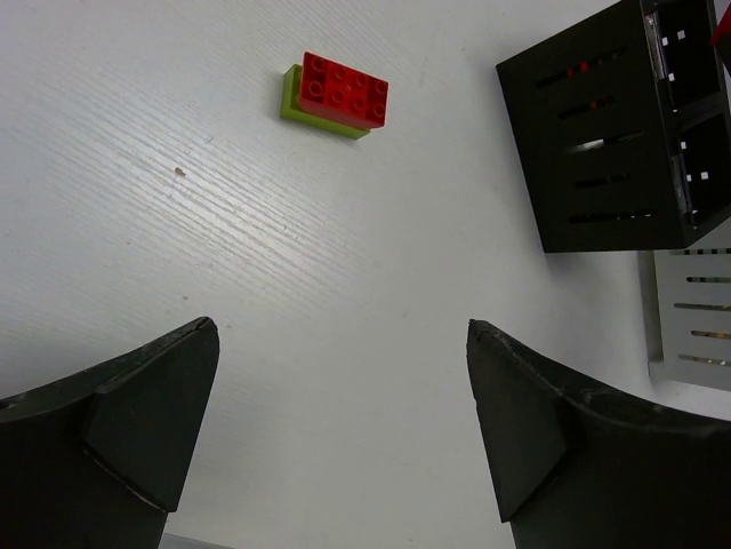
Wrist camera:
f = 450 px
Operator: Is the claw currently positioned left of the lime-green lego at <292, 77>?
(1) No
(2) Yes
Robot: 1
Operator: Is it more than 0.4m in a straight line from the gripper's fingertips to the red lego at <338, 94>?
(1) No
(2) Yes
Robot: 1
